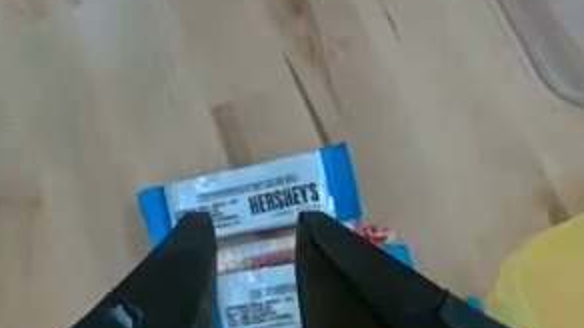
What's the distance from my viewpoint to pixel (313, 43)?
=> Somewhere near 32.5 cm.
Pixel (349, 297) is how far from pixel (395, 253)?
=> About 20.6 cm, straight-line.
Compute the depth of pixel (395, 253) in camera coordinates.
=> Its depth is about 28.6 cm.
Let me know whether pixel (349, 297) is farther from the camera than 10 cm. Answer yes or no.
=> No.
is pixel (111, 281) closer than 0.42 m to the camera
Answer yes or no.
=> Yes.
